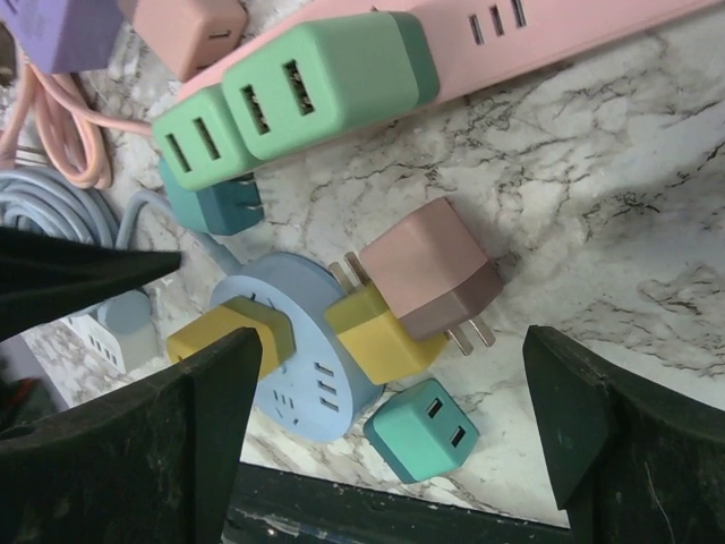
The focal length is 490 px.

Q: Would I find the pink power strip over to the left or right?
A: Right.
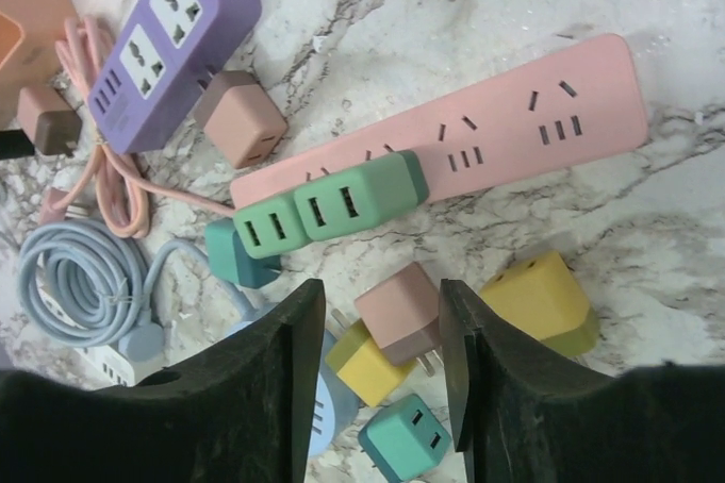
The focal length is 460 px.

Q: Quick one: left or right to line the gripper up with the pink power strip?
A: Right.
